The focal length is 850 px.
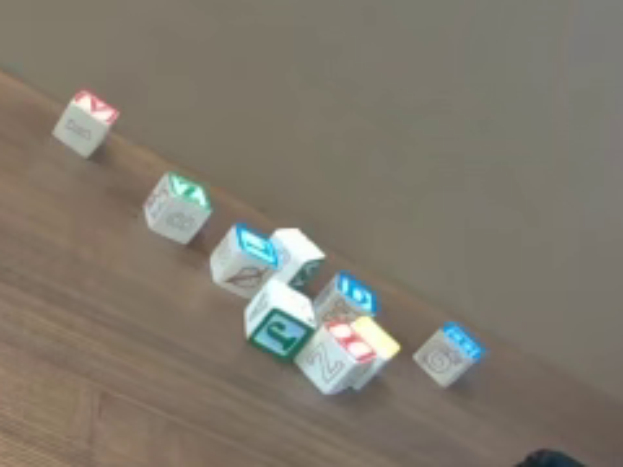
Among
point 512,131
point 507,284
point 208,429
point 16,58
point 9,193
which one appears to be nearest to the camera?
point 208,429

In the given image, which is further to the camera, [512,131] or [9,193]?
[512,131]

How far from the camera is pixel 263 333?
501 mm

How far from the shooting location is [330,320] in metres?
0.52

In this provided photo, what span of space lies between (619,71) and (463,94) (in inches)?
4.25

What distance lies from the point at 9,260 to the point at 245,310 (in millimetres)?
165

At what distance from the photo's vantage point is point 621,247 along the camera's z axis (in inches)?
29.35

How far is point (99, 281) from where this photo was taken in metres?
0.45

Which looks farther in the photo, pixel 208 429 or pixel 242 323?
pixel 242 323

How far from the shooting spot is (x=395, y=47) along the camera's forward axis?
0.63 metres

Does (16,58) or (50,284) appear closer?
(50,284)

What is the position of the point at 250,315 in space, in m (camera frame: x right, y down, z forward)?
(-0.038, 0.048, 0.509)

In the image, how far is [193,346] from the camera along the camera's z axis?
1.509 ft

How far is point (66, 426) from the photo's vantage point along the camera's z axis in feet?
1.14

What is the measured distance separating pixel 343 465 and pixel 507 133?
315mm

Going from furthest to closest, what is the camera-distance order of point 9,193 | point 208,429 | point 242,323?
point 242,323
point 9,193
point 208,429

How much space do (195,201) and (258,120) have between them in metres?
0.12

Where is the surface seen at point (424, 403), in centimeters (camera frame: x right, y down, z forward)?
(6.9, 11.0, 58.5)

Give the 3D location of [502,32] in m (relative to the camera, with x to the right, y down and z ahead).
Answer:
(0.129, -0.142, 0.633)

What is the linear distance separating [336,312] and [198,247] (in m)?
0.10

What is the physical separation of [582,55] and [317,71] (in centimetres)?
18.5

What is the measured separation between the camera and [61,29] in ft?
1.90

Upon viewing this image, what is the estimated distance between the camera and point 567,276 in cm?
75.3
